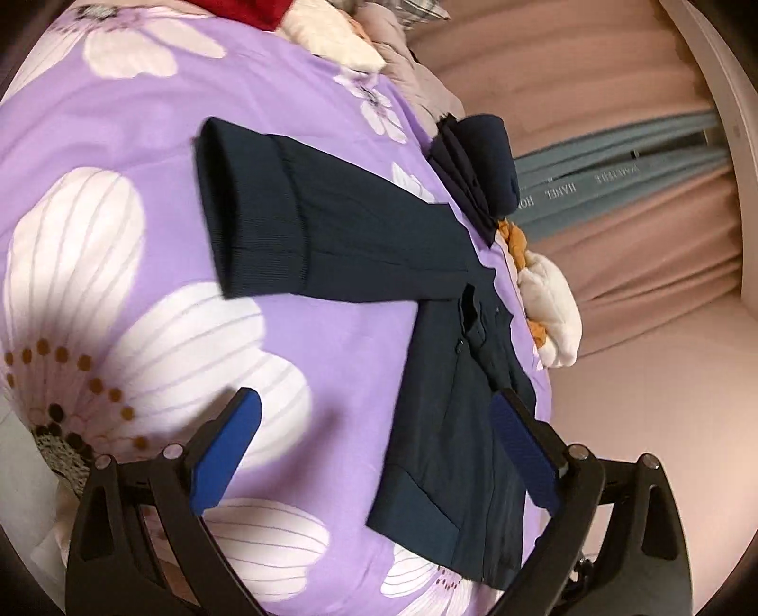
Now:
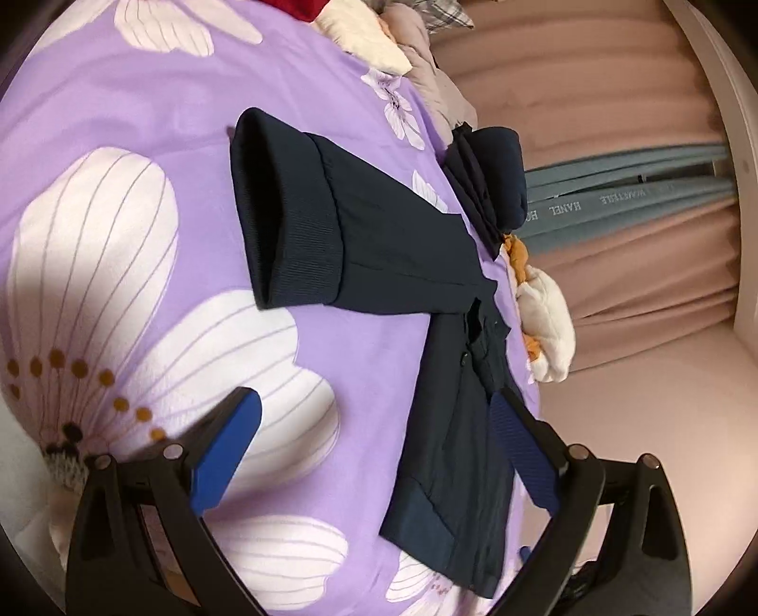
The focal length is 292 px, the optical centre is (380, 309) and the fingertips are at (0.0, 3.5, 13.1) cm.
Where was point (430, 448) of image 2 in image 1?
[420, 436]
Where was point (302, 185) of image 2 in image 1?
[261, 181]
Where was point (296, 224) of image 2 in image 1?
[254, 219]
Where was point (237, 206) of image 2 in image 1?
[202, 207]
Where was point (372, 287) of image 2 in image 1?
[344, 276]
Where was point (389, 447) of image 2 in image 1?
[372, 435]
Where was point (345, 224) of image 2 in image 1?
[309, 216]
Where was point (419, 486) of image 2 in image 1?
[409, 476]
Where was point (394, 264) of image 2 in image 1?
[369, 252]
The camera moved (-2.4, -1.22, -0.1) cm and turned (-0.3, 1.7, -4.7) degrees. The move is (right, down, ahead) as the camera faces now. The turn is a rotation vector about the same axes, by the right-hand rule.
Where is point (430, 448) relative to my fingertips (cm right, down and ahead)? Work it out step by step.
Same point in image 1: (420, 436)
Lens distortion: too large to triangulate
Estimated depth ≈ 22.1 cm
Right of the camera ≈ 4.2 cm
Down from the camera ≈ 11.5 cm
From the fingertips = (right, down, depth) − fingertips = (4.2, 11.5, 22.1) − (0.0, 3.5, 13.1) = (4.2, 8.0, 9.0) cm
Between the fingers? no
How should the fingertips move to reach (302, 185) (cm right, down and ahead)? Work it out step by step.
Same point in image 1: (261, 181)
Lens distortion: too large to triangulate
Estimated depth ≈ 14.8 cm
Right of the camera ≈ -4.3 cm
Down from the camera ≈ -6.9 cm
From the fingertips = (right, down, depth) − fingertips = (-4.3, -6.9, 14.8) − (0.0, 3.5, 13.1) = (-4.3, -10.4, 1.7) cm
Between the fingers? no
